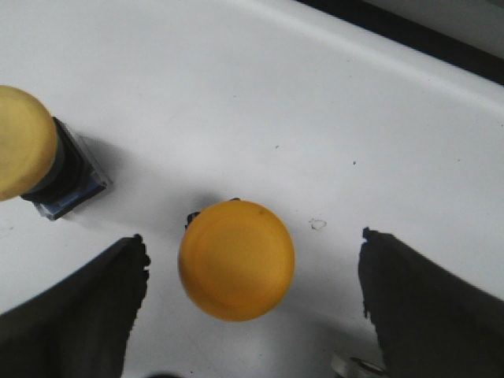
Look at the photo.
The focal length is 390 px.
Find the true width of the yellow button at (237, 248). Looks like 3.8 centimeters.
